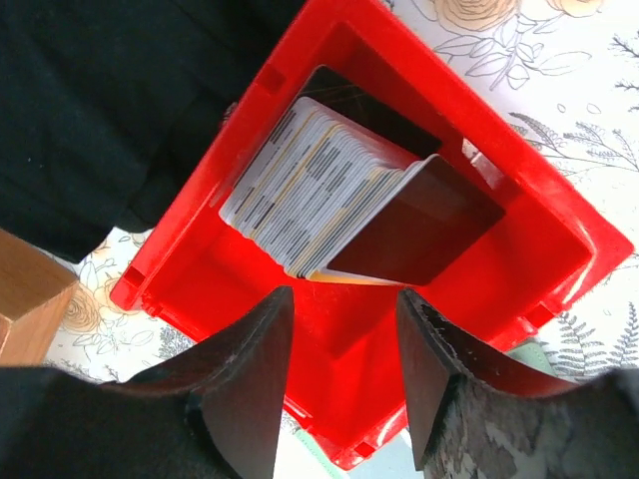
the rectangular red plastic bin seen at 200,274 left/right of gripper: Left
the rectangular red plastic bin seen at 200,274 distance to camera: 230 mm
